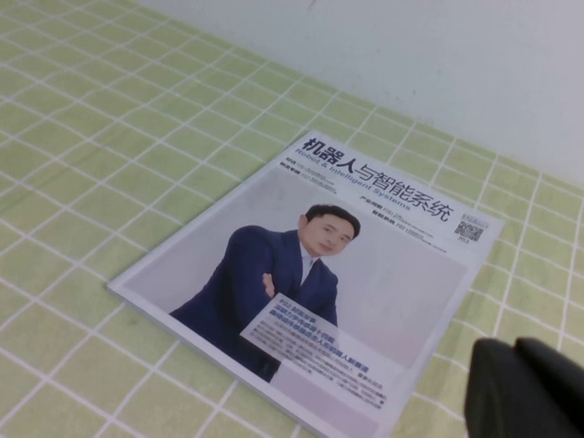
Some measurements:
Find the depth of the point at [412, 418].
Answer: Roughly 36.7 cm.
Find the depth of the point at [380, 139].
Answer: Roughly 59.3 cm.
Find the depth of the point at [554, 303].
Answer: Roughly 46.7 cm.
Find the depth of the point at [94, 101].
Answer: Roughly 54.1 cm.
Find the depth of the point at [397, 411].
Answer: Roughly 36.6 cm.
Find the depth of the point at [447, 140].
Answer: Roughly 61.5 cm.
